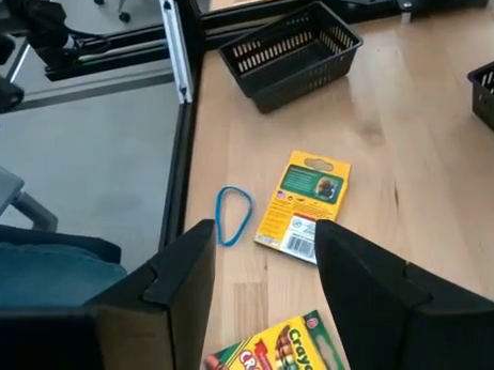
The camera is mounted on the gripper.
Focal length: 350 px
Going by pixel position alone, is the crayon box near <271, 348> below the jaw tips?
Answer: Yes
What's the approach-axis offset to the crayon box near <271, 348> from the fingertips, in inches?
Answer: About 5.4 in
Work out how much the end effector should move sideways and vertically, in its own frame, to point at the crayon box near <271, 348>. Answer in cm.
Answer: Right 2.0 cm, then down 19.5 cm
